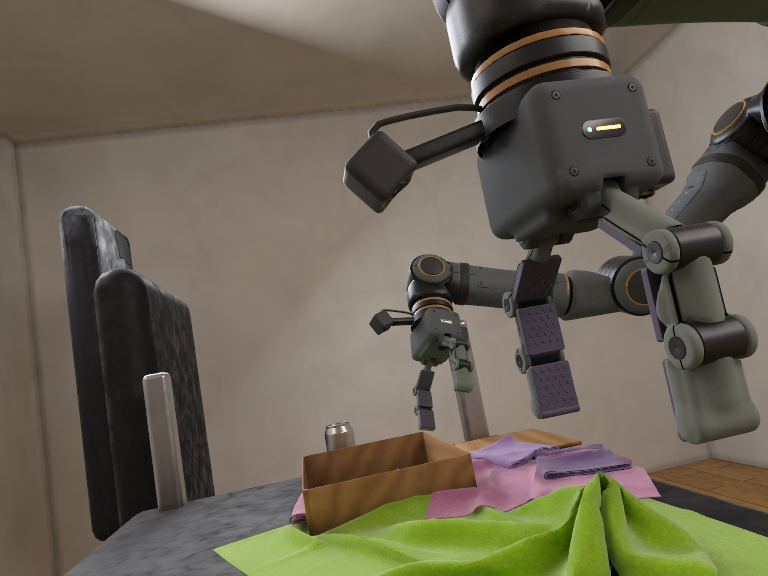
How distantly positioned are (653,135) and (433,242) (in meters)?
3.402

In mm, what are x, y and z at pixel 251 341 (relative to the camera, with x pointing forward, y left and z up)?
(3341, 806, -325)

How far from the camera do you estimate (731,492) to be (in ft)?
9.643

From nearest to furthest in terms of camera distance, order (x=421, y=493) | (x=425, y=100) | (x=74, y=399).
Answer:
1. (x=421, y=493)
2. (x=74, y=399)
3. (x=425, y=100)

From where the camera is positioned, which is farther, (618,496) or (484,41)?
(618,496)

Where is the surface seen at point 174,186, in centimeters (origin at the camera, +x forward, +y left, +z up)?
(342.1, 130.5, 63.2)

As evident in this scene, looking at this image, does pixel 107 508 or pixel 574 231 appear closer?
pixel 574 231

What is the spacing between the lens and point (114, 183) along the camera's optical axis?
3.370 meters

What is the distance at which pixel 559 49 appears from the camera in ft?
0.757

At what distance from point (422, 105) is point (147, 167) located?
183.5 centimetres

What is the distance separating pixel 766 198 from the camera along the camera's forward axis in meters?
2.950

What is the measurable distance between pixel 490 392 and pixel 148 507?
8.582 feet

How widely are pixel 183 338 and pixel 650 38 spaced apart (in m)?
3.391

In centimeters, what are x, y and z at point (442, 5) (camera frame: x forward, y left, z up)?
(28.0, -3.0, 14.4)

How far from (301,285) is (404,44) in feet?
5.001

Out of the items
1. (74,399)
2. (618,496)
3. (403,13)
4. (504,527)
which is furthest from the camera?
(74,399)

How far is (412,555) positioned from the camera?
564mm

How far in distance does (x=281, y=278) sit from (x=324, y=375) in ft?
2.161

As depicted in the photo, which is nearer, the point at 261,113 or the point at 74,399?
the point at 74,399

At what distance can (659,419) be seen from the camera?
11.961 ft

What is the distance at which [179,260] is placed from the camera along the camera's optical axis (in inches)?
132.07

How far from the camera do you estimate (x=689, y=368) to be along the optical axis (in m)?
0.176

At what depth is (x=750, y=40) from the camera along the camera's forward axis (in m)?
2.894
